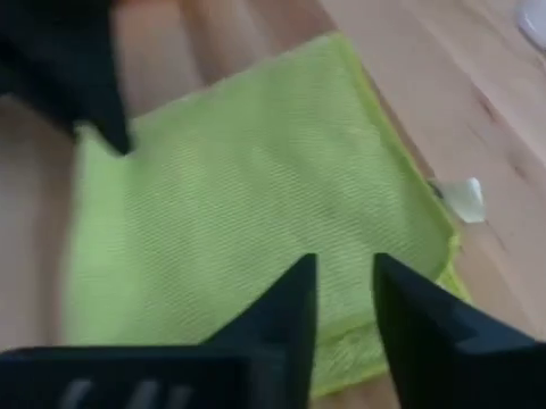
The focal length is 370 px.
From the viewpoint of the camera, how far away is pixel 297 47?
0.22 meters

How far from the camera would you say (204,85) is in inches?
8.59

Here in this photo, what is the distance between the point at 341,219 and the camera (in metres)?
0.16

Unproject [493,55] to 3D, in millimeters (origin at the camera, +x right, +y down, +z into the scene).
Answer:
(117, -80, 184)

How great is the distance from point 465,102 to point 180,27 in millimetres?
186

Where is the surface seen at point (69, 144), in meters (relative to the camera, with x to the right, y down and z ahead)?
(-0.112, -0.033, 0.217)

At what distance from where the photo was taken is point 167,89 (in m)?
0.22

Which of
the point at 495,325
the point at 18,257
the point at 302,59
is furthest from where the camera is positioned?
the point at 302,59

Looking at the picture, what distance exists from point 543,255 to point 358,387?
8.7cm

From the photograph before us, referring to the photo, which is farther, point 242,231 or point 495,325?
point 242,231

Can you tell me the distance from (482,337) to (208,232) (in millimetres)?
130

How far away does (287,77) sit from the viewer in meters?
0.21

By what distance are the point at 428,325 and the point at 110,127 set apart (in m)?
0.18

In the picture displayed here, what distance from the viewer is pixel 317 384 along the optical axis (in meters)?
0.13

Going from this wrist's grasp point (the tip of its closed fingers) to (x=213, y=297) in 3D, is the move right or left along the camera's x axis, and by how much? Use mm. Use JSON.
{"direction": "left", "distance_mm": 46}

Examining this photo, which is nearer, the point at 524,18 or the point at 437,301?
the point at 437,301

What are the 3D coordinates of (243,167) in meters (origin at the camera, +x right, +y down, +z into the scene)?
(-0.014, -0.018, 0.183)

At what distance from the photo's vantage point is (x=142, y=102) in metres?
0.22

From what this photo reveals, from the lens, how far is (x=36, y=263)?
0.18 m

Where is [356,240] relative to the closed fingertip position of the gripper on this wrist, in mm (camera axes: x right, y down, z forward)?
(13, -4, 45)

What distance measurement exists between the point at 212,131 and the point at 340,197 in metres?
0.08

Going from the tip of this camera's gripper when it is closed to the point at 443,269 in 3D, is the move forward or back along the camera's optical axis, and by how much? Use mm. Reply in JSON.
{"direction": "forward", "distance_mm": 28}

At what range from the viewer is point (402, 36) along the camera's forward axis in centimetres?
20.4

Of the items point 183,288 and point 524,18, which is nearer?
point 183,288

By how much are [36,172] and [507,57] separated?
25.9cm

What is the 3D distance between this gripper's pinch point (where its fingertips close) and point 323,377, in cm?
4.8

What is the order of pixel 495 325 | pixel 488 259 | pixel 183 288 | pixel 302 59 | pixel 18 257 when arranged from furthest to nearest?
pixel 302 59, pixel 18 257, pixel 183 288, pixel 488 259, pixel 495 325
